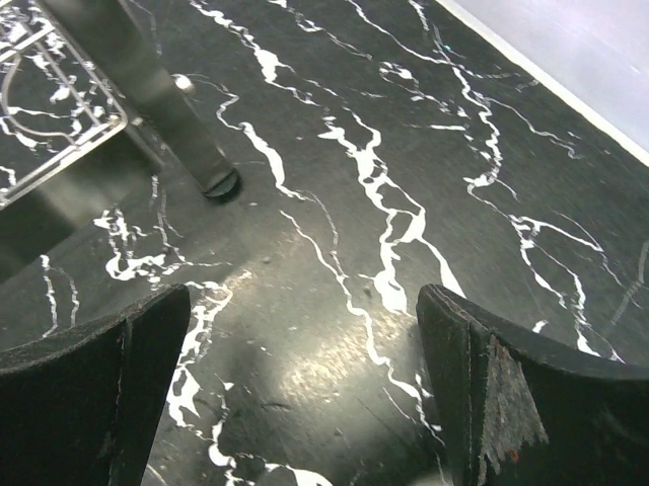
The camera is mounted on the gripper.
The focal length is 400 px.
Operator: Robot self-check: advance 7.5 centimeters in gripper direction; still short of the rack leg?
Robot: No
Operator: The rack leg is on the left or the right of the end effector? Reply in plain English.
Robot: From the hand's current position, the rack leg is to the left.
